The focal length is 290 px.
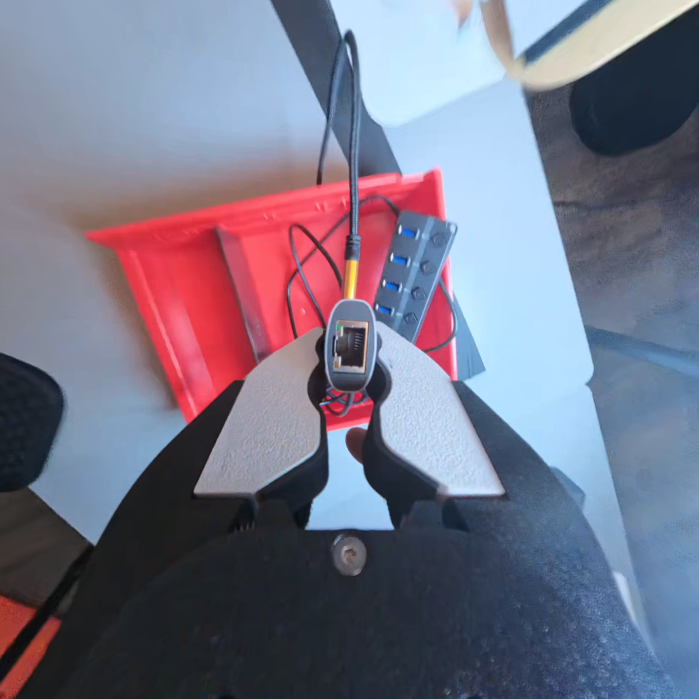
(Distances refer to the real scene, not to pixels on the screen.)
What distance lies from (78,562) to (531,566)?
904 millimetres

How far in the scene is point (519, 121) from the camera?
31.6cm

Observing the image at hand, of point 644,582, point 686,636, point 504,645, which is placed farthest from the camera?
point 686,636

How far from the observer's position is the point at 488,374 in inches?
15.85

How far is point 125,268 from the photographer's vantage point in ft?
0.911

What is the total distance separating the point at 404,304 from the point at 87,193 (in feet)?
1.133

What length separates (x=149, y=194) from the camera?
1.010 feet

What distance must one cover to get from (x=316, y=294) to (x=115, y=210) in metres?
0.227

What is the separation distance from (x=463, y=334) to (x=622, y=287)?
47.81 inches

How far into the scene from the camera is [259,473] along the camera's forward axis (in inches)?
2.62

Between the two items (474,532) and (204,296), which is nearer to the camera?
(474,532)

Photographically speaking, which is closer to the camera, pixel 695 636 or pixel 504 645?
pixel 504 645

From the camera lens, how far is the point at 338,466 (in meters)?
0.431

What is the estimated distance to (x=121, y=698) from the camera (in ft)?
0.119

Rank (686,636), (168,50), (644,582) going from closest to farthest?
(168,50) → (644,582) → (686,636)

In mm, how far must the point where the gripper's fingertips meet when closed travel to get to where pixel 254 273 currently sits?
235

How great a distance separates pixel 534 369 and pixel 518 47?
353 millimetres

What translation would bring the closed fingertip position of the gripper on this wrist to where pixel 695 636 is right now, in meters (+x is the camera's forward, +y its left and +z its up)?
(1.774, -2.267, -1.889)

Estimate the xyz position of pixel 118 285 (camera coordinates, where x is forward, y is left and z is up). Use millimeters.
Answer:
(331, 261, 72)

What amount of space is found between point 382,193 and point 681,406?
189.6 centimetres

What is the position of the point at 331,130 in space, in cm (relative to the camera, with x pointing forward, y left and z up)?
(30.4, 1.9, 22.7)

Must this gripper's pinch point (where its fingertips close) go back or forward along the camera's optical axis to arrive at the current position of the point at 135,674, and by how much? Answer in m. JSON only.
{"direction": "back", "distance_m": 0.106}

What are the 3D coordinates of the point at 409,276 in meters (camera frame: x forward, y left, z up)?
(0.239, -0.049, 0.060)

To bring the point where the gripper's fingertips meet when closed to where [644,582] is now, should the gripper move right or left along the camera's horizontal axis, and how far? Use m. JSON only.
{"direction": "right", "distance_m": 1.726}

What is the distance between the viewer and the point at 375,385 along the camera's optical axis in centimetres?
10.6

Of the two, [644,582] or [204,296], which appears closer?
[204,296]

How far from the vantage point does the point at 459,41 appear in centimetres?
28.8
